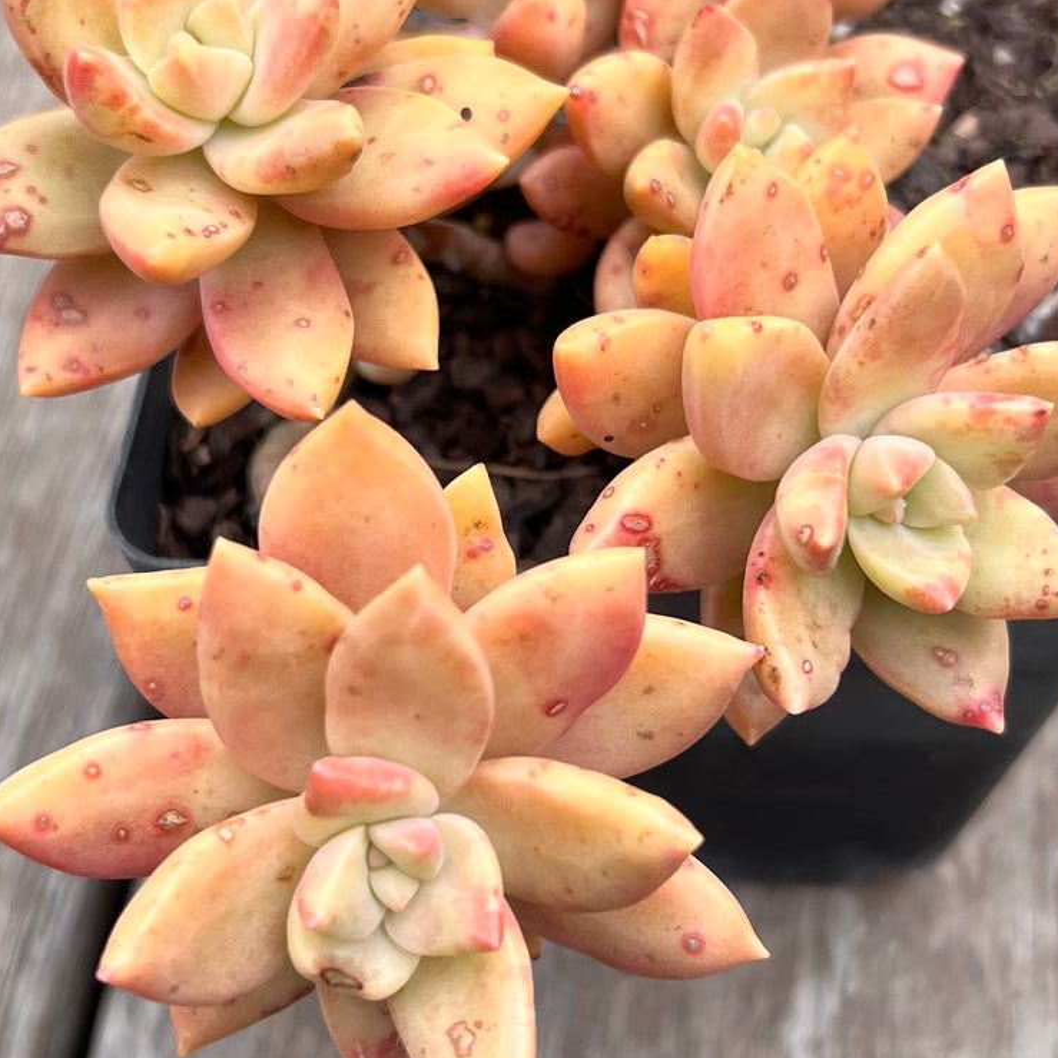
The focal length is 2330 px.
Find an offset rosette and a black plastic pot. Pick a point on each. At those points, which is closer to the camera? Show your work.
Offset rosette: at (392, 782), depth ≈ 15.3 cm
Black plastic pot: at (869, 733), depth ≈ 19.5 cm
Compare the depths: 15.3 < 19.5
Closer: offset rosette
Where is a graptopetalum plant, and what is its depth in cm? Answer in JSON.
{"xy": [700, 358], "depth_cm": 16.4}
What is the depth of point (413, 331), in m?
0.18
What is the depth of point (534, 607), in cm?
15.5
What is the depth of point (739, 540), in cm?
17.4
